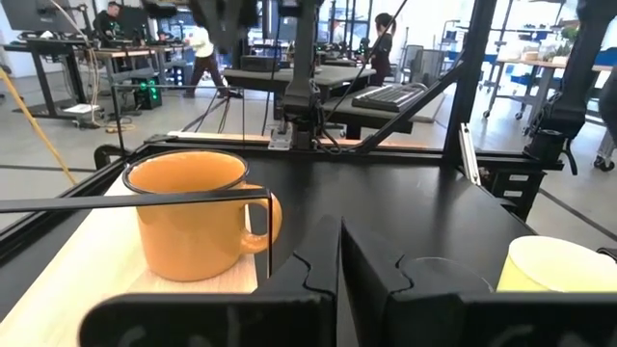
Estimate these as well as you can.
the orange mug seen at x=198, y=239 left-right relation to gripper: Left.
the yellow mug seen at x=551, y=265 distance from fingertips: 25.7 centimeters.
depth reading for the orange mug seen at x=198, y=239: 26.4 centimeters.
